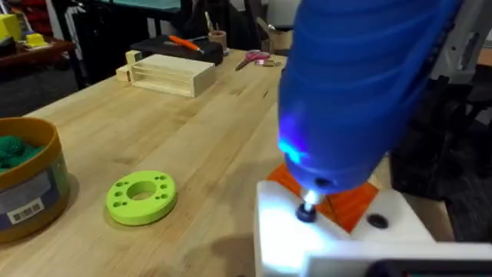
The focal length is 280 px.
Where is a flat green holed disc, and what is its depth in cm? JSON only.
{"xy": [140, 195], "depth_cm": 38.6}
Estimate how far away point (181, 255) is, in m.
0.315
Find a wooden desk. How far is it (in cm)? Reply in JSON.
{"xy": [154, 131], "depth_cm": 53.4}
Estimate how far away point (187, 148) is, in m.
0.488
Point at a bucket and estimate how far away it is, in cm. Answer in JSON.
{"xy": [27, 185], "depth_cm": 29.7}
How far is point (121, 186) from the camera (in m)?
0.382
